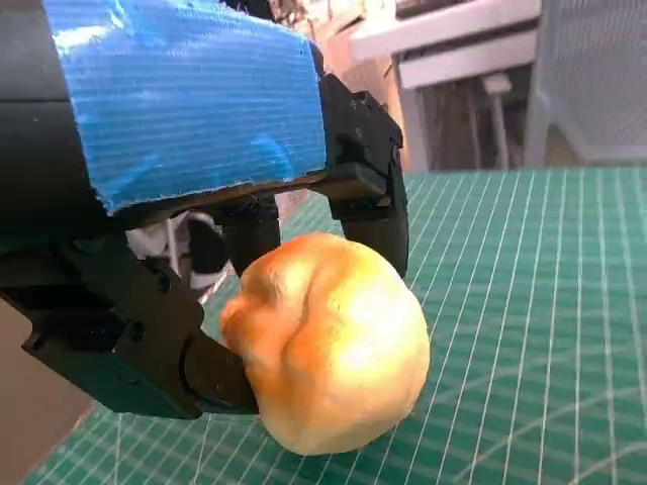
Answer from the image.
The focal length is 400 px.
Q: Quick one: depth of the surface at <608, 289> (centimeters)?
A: 18 cm.
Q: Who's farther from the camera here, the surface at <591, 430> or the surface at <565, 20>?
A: It would be the surface at <565, 20>.
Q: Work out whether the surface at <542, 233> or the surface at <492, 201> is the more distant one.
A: The surface at <492, 201> is further away.
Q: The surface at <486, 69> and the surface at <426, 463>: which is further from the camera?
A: The surface at <486, 69> is the more distant one.
